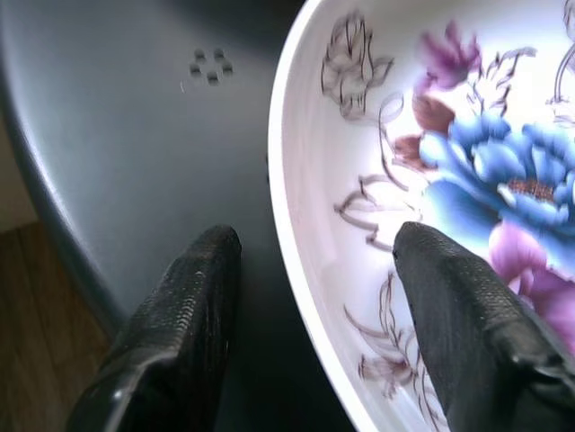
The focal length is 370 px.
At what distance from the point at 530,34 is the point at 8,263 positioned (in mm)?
1018

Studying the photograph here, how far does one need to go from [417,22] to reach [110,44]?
0.114 metres

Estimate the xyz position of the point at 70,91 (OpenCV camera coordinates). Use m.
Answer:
(-0.078, -0.042, 0.130)

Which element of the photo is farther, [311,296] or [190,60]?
[190,60]

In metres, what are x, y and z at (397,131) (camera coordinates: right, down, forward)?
(0.038, -0.027, 0.127)

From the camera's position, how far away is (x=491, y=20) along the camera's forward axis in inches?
5.03

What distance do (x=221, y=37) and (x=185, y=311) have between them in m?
0.122

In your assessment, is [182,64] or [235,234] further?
[182,64]

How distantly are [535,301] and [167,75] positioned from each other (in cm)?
14.2

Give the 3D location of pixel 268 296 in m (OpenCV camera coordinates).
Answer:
(-0.006, 0.024, 0.101)

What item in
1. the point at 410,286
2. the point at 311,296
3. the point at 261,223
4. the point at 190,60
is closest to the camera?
the point at 311,296

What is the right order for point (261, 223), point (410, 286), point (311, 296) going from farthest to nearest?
point (261, 223) > point (410, 286) > point (311, 296)

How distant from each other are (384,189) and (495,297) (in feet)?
0.203

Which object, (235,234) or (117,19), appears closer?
(235,234)

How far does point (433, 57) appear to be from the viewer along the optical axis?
128 mm

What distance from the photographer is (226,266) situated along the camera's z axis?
0.290 feet

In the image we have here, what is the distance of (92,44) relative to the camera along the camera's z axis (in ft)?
0.460

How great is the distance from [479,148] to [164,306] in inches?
4.43

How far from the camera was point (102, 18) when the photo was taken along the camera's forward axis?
0.147 m

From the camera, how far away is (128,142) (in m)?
0.122

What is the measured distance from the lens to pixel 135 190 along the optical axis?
115mm

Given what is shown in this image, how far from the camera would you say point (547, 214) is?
0.363ft

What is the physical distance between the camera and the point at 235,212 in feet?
0.374
